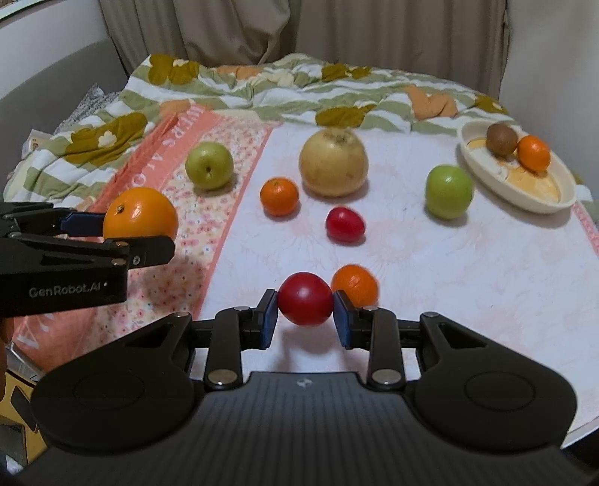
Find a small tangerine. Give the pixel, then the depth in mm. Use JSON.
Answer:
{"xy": [358, 284], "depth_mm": 181}

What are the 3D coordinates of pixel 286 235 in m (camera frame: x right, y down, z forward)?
(-0.014, 0.005, 0.253)

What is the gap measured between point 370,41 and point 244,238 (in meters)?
1.370

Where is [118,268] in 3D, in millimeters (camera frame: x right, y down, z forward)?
(-78, 16, 99)

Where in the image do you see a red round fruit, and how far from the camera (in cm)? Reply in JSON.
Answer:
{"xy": [305, 299], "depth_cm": 13.4}

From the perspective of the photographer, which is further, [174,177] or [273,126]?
[273,126]

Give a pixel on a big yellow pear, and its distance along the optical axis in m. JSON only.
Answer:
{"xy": [333, 163], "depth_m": 0.248}

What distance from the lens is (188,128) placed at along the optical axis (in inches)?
16.33

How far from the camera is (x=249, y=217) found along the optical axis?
27.0 centimetres

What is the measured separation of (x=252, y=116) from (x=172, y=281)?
0.637m

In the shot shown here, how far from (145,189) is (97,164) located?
797 millimetres

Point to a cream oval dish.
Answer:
(554,198)

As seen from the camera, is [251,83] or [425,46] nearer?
[251,83]

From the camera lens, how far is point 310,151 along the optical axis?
0.842 feet

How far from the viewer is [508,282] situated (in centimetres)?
20.1

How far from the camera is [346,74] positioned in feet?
3.486

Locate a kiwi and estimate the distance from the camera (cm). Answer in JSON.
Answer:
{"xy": [501, 139], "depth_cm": 30.4}

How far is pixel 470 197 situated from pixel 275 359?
21.8 cm

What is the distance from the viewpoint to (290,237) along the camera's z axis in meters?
0.251

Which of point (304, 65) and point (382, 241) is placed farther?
point (304, 65)

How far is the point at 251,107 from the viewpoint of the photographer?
88.9cm

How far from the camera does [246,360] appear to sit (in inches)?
6.96
